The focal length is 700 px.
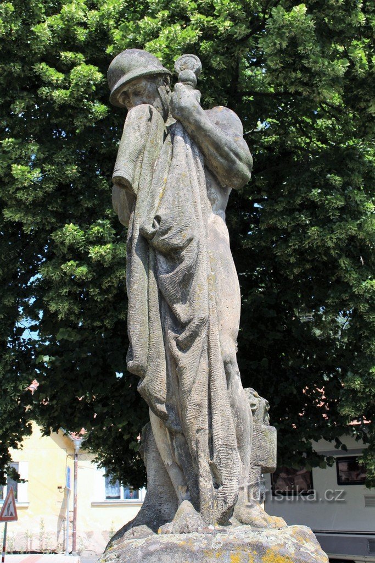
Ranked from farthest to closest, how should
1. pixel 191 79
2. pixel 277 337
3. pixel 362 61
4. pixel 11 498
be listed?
pixel 11 498, pixel 277 337, pixel 362 61, pixel 191 79

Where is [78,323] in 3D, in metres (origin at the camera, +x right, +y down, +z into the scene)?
(-1.57, 0.59, 10.02)

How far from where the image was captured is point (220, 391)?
371 cm

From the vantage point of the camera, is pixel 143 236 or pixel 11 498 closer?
pixel 143 236

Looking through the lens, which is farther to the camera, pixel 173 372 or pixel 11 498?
pixel 11 498

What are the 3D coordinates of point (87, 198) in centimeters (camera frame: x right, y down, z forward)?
(-137, -114, 955)

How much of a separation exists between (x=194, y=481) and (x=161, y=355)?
2.23 feet

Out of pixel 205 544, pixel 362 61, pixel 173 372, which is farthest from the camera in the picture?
pixel 362 61

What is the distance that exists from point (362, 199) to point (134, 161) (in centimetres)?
559

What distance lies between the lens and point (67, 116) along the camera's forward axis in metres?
9.78

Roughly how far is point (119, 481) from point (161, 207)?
10.8m

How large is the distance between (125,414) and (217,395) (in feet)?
22.4

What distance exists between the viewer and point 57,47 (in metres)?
9.66

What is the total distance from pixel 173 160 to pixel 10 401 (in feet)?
21.7

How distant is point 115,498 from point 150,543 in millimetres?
23644

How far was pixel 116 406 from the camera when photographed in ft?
33.9

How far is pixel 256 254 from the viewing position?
35.6 feet

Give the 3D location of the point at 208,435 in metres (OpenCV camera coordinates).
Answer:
(0.11, 0.80, 3.63)

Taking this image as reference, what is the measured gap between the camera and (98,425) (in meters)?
10.8

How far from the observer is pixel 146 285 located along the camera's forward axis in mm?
3967

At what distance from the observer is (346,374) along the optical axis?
940cm

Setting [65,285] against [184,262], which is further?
[65,285]

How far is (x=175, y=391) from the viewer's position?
3.78 meters
